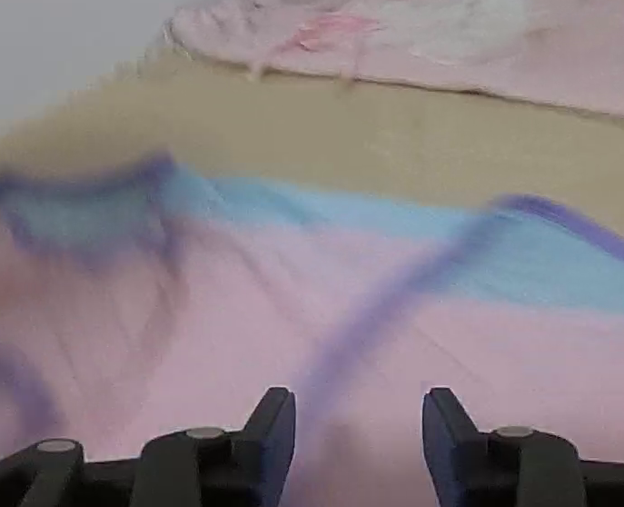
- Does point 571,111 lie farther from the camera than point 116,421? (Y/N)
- Y
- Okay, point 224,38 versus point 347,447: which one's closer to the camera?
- point 347,447
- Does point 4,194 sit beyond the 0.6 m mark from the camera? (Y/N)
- N
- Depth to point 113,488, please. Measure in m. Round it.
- 0.09 m
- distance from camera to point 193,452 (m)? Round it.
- 0.09 m
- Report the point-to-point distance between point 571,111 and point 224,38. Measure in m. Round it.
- 0.34 m
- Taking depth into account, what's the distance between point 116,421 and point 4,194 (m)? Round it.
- 0.23 m
